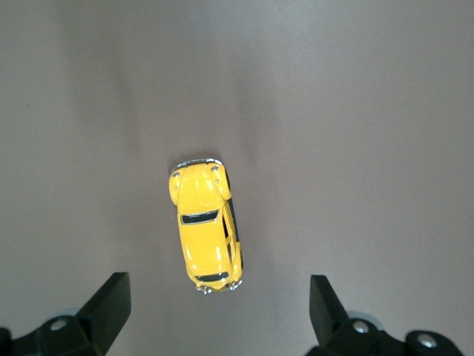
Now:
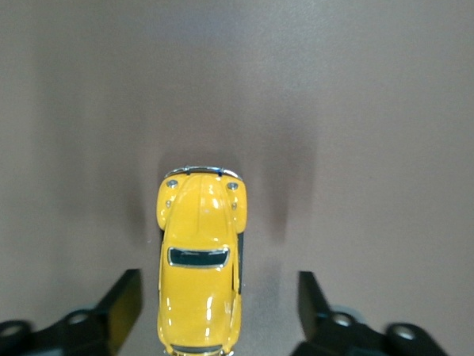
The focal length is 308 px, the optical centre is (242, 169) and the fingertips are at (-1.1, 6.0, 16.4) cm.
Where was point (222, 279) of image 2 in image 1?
[217, 228]
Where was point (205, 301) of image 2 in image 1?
[209, 243]
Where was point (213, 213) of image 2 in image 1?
[205, 189]
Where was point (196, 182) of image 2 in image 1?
[191, 171]
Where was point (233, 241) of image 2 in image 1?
[221, 204]
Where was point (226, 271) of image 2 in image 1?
[218, 222]
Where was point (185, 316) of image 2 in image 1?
[199, 255]
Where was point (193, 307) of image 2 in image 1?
[203, 248]
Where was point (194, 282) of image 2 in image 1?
[200, 232]
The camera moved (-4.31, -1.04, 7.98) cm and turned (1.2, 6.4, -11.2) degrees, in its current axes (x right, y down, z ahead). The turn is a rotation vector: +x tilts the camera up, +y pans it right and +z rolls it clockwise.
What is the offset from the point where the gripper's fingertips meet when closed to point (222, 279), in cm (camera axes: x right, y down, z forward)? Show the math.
Same point in image 1: (217, 228)
Lens distortion: small
With the camera's turn undone = (217, 228) rotated by (-1.2, -6.4, 11.2) degrees = (170, 226)
Shift in y = 226 - 279 = -53 px
Pixels from centre = 226 - 169 = 57 px
Depth = (focal length * move down - pixels from centre * move ahead) / shift = (308 * (-1.04) - 57 * 7.98) / (-53) = (-320.32 - 454.86) / (-53) = -775.18 / (-53) = 14.6 cm
Right of the camera = (x - centre x) * depth / focal length = (222 - 242) * 14.6 / 308 = -0.9 cm
Down from the camera = (y - centre y) * depth / focal length = (279 - 169) * 14.6 / 308 = 5.2 cm
From the fingertips = (right, down, depth) - fingertips = (-0.9, 5.2, 14.6) - (-1.1, 6.0, 16.4) = (0.2, -0.8, -1.8) cm
Between the fingers? yes
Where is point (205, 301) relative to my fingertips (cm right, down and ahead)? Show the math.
Same point in image 1: (209, 243)
Lens distortion: small
With the camera's turn undone = (209, 243) rotated by (-1.2, -6.4, 11.2) degrees = (159, 240)
Shift in y = 240 - 301 = -61 px
Pixels from centre = 240 - 169 = 71 px
Depth = (focal length * move down - pixels from centre * move ahead) / shift = (308 * (-1.04) - 71 * 7.98) / (-61) = (-320.32 - 566.58) / (-61) = -886.9 / (-61) = 14.5 cm
Right of the camera = (x - centre x) * depth / focal length = (205 - 242) * 14.5 / 308 = -1.7 cm
Down from the camera = (y - centre y) * depth / focal length = (301 - 169) * 14.5 / 308 = 6.2 cm
From the fingertips = (right, down, depth) - fingertips = (-1.7, 6.2, 14.5) - (-1.1, 6.0, 16.4) = (-0.6, 0.2, -1.9) cm
Between the fingers? yes
